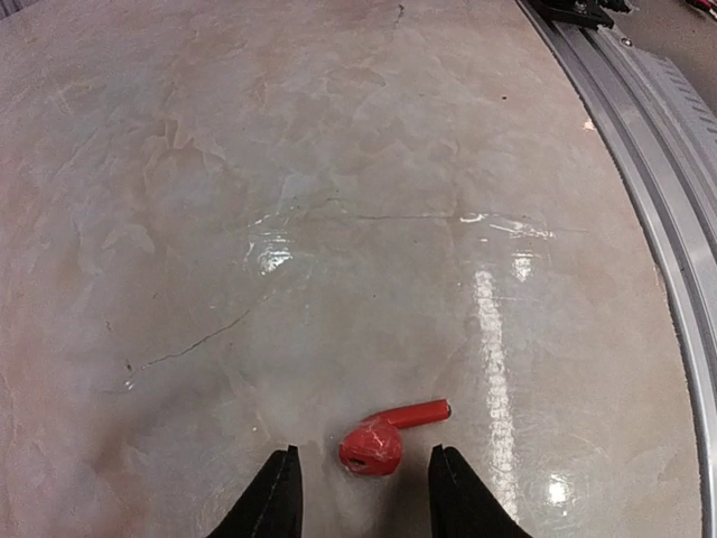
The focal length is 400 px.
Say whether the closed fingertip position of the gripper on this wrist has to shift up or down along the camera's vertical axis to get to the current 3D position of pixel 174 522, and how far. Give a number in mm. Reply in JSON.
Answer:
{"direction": "down", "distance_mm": 24}

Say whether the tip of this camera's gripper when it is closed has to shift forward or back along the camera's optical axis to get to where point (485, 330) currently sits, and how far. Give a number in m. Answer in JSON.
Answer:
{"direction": "forward", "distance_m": 0.027}

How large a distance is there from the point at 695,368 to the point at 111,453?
209 millimetres

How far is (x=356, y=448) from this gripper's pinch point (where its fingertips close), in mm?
5

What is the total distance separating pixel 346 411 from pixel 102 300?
9.7cm

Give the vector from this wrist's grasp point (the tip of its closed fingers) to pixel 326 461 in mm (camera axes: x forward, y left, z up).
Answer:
(8, 11, -3)

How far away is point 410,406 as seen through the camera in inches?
4.27

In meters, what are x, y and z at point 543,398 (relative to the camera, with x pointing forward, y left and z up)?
(0.110, -0.057, -0.040)

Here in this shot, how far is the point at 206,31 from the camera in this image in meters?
0.220

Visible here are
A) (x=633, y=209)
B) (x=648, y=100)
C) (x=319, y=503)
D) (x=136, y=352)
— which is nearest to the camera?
(x=319, y=503)

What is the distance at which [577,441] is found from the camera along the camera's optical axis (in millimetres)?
102

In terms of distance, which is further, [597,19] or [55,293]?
[597,19]

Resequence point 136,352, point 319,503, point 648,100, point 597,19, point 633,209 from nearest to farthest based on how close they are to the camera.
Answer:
1. point 319,503
2. point 136,352
3. point 633,209
4. point 648,100
5. point 597,19

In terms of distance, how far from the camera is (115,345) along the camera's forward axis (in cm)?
11.7

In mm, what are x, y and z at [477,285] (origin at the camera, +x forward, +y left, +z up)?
(129, -40, -5)

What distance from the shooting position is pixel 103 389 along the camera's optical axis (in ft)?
0.359

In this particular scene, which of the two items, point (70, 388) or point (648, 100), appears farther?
point (648, 100)

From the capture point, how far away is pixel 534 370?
11.4 centimetres

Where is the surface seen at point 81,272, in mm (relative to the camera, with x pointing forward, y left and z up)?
(131, 111, -1)

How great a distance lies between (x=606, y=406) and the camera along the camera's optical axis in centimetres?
10.7

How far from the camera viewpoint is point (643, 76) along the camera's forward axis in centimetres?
20.2

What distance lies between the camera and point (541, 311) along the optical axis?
0.124 meters

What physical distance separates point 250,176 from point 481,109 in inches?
4.42

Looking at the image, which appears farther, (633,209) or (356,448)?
(633,209)

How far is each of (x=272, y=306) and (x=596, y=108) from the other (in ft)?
0.650

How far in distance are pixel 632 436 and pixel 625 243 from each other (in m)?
0.078

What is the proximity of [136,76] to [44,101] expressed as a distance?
82 mm
